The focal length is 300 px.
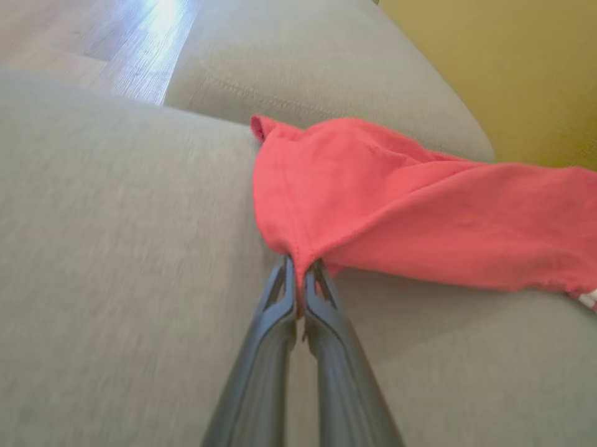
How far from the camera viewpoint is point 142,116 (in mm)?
229

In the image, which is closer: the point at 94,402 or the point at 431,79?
the point at 94,402

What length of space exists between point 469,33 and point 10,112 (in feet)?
2.902

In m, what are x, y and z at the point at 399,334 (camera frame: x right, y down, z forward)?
(0.054, 0.059, 0.159)

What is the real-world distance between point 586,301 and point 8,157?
402 millimetres

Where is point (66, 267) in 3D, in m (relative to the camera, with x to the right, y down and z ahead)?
(-0.103, 0.020, 0.131)

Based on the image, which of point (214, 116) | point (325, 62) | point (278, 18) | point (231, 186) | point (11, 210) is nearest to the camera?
point (11, 210)

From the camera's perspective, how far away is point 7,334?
4.23 inches

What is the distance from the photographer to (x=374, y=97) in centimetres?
46.6

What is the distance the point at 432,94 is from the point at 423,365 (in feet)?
1.792

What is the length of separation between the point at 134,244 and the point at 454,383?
0.176m

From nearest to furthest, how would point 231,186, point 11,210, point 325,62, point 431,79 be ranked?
1. point 11,210
2. point 231,186
3. point 325,62
4. point 431,79

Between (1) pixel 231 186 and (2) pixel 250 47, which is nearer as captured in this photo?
(1) pixel 231 186

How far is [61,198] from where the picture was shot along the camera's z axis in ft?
0.509

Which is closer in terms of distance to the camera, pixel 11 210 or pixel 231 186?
pixel 11 210

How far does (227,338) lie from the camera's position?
0.430ft

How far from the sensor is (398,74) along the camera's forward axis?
54.4 cm

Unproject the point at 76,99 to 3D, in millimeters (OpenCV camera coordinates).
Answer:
(-163, -91, 222)

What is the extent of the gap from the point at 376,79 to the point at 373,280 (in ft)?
1.395

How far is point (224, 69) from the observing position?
400mm

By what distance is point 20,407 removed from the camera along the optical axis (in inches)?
3.73

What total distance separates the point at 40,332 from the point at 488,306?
0.239 metres

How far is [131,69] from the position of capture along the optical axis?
0.970 m
